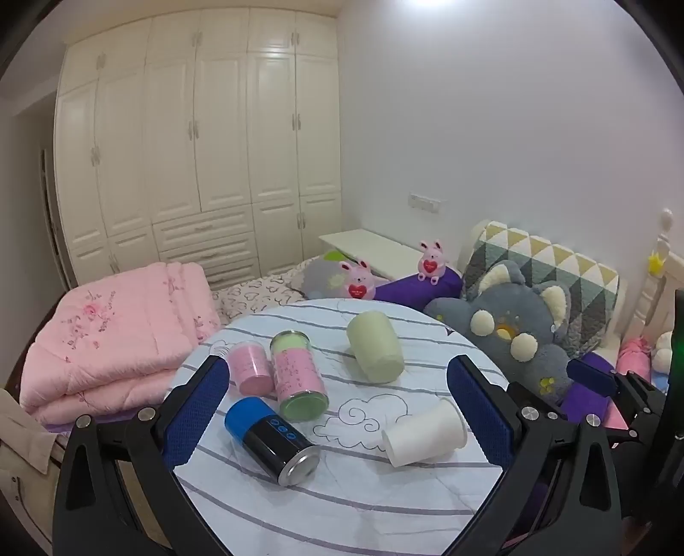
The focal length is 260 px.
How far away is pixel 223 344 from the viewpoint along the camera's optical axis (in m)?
0.460

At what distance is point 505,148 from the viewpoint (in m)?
0.896

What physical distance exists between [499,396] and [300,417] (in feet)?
0.987

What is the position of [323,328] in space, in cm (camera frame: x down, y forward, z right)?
(9.2, 51.3, -2.6)

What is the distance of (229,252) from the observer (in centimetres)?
193.2

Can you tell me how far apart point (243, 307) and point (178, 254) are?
0.831 m

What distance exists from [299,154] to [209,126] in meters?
0.749

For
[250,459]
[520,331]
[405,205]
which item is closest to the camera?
[250,459]

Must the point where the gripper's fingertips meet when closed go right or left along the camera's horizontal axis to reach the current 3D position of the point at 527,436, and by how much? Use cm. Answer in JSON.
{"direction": "right", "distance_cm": 5.6}

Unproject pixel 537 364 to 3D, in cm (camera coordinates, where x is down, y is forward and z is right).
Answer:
(25.2, 60.1, 61.2)

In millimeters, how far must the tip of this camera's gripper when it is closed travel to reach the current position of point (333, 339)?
359

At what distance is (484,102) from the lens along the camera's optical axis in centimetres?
88.6

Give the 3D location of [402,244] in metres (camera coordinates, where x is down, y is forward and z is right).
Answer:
(-0.249, 1.719, 0.446)

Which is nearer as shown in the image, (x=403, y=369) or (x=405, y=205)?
(x=403, y=369)

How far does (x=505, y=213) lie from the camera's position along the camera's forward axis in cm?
100.6

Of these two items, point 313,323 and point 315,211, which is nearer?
point 313,323

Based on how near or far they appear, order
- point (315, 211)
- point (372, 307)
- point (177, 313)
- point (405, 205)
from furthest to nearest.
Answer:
1. point (315, 211)
2. point (405, 205)
3. point (177, 313)
4. point (372, 307)

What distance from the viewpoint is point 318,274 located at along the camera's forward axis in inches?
56.08

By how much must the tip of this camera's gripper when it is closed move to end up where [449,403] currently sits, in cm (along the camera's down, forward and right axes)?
(10.6, 13.2, 13.1)

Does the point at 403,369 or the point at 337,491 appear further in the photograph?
the point at 403,369

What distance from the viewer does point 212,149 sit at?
1.570m

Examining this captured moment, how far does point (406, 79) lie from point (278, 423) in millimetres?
1766

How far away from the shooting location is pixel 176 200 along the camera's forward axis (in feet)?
5.176

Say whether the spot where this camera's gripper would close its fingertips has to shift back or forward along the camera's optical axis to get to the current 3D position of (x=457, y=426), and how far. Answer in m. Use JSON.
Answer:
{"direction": "forward", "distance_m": 0.106}

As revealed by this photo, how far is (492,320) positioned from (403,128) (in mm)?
1255

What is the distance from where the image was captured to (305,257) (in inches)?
90.09

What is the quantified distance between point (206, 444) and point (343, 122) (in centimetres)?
225.3
